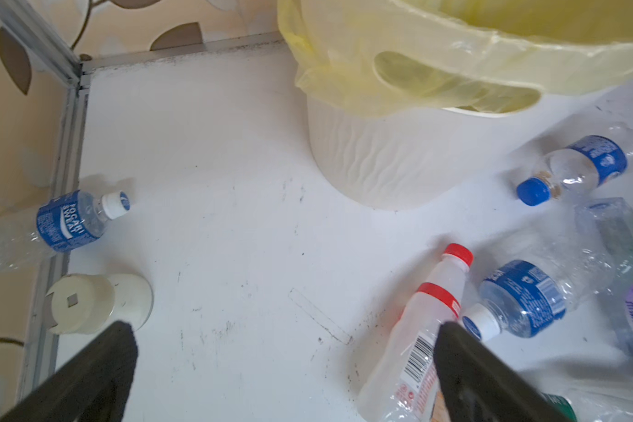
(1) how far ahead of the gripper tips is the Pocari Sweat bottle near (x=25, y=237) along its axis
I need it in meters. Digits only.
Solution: 0.253
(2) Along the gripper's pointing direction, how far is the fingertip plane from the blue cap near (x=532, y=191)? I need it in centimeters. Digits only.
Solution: 26.0
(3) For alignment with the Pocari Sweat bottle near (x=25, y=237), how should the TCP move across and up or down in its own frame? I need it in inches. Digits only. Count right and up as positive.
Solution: (-12.9, -6.4)
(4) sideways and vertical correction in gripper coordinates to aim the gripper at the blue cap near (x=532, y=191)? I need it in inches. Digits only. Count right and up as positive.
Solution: (12.2, -4.3)
